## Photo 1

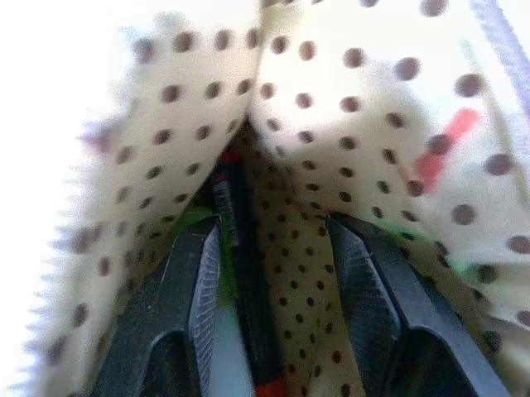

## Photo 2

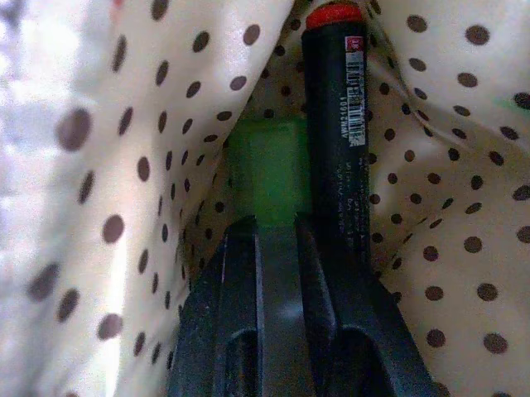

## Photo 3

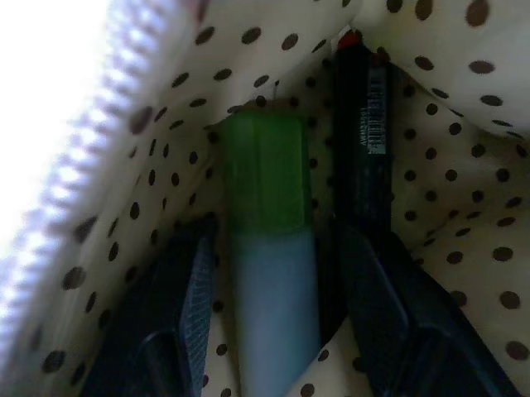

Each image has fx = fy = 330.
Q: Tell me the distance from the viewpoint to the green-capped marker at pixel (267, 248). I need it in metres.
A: That's 0.093 m.
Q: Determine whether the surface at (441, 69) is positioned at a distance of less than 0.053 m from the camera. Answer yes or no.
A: no
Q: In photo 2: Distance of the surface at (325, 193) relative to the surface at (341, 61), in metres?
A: It comes to 0.036 m.
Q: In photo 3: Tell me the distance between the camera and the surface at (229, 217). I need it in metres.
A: Roughly 0.094 m from the viewpoint.
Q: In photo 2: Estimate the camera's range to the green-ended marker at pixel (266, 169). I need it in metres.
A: Roughly 0.098 m from the viewpoint.
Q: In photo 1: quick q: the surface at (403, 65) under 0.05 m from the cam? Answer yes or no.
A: no
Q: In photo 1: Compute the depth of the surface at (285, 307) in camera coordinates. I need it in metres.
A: It's about 0.128 m away.
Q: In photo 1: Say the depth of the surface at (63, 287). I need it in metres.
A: Roughly 0.060 m.
